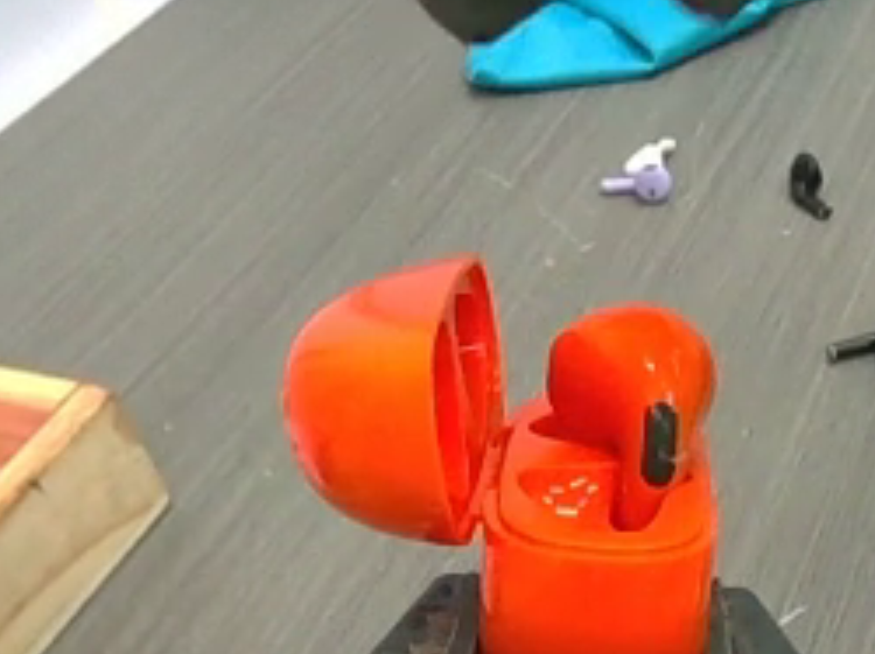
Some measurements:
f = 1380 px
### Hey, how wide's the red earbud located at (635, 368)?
1.3cm

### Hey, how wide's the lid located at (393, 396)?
2.0cm

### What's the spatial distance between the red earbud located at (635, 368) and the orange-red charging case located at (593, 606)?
2.2cm

